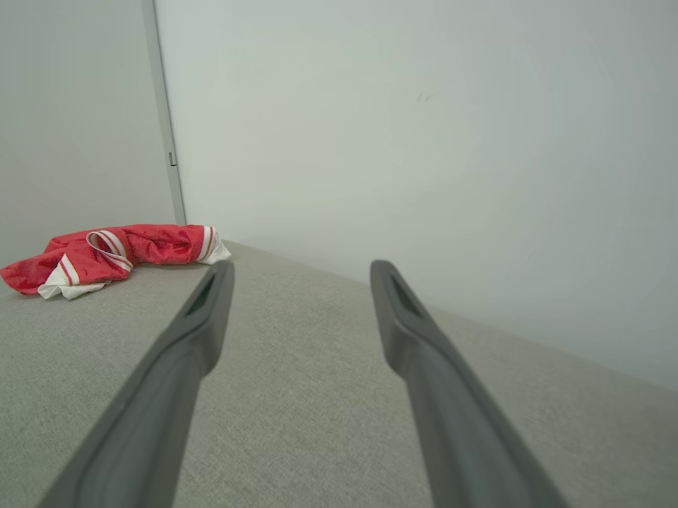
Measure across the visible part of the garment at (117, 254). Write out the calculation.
Real size ~ 28.4 cm
Edge pixels: (6, 282), (215, 230)
Size in pixels = sqrt((215 - 6)**2 + (282 - 230)**2) = 215 px
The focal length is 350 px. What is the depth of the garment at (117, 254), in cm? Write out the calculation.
Depth = focal length * real size / size in pixels = 350 * 28.4 / 215 = 46.2 cm
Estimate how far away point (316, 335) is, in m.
0.360
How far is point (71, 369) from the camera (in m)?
0.317
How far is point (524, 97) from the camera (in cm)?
44.5
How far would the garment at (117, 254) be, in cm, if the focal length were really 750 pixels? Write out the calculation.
Depth = focal length * real size / size in pixels = 750 * 28.4 / 215 = 99.1 cm
